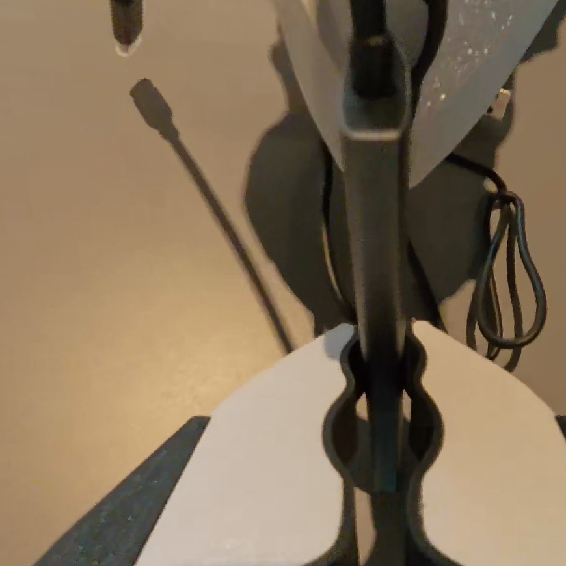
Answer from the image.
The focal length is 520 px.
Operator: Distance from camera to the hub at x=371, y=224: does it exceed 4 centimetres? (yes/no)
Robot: yes
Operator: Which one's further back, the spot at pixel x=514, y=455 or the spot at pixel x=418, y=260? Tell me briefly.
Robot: The spot at pixel x=418, y=260 is further away.
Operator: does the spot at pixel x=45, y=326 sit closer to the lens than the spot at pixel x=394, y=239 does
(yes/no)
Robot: no
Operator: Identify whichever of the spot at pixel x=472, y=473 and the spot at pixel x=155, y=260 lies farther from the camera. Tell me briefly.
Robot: I think the spot at pixel x=155, y=260.
